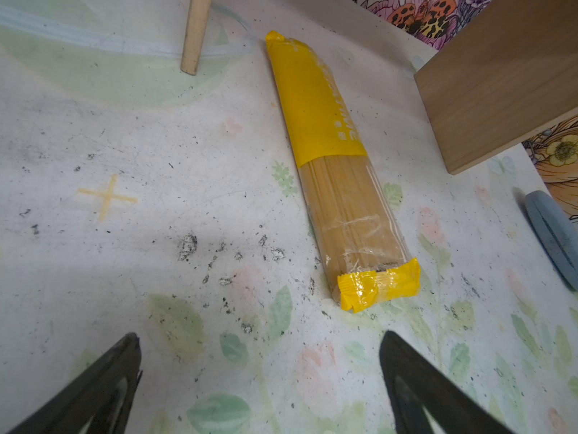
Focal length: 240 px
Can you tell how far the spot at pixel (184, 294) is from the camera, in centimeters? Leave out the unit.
15.2

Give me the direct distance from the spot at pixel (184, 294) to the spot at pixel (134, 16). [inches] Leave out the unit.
9.4

